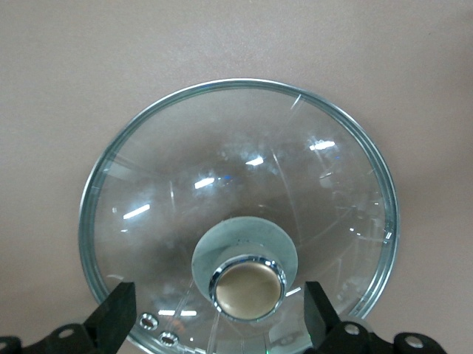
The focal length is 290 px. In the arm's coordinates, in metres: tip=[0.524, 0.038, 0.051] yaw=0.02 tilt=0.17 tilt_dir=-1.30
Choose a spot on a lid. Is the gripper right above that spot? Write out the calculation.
Lid: pixel (225, 151)
Spot straight below the gripper: (220, 288)
Offset right in the image ≈ 0.005 m
Offset up in the image ≈ 0.070 m
Image right, in the arm's axes = (cos(yaw), sin(yaw)) = (cos(0.02), sin(0.02)) = (1.000, 0.020)
Image up, in the arm's axes = (-sin(yaw), cos(yaw)) = (-0.020, 1.000)
Move = offset right × image right + offset up × image up = 0.005 × (1.000, 0.020) + 0.070 × (-0.020, 1.000) = (0.004, 0.070) m
Goal = tip + move = (0.524, 0.038) + (0.004, 0.070) = (0.528, 0.108) m
Distance to move = √(0.004² + 0.070²) = 0.070 m
Lined up (within 0.02 m)? 0.070 ≥ 0.02, so no
